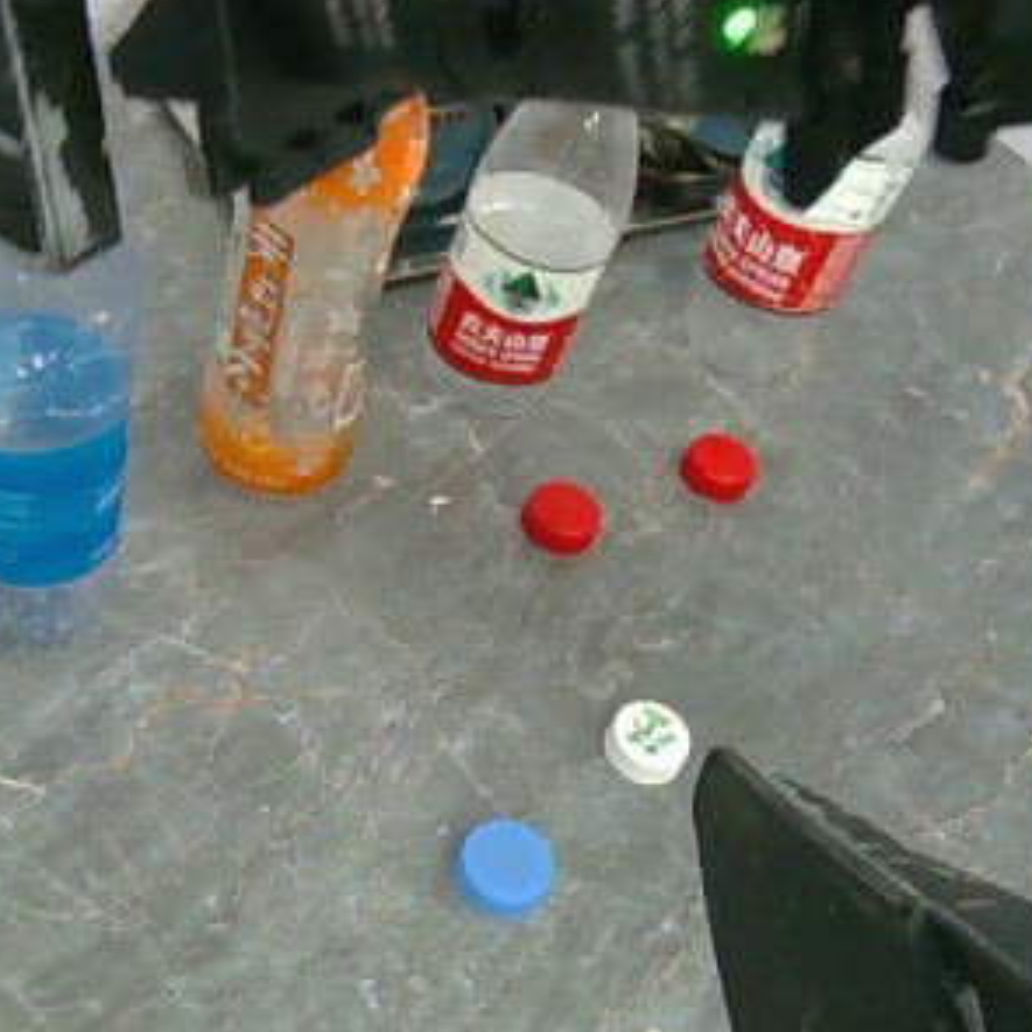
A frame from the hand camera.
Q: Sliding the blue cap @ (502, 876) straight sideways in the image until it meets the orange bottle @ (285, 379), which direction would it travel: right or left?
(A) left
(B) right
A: (A)
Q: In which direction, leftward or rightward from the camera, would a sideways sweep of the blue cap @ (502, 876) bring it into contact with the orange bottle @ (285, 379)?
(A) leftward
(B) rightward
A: (A)
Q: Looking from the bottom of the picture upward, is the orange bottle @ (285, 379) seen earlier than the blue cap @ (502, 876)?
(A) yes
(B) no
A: (B)
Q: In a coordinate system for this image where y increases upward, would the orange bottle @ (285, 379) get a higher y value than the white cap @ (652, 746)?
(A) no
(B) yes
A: (B)
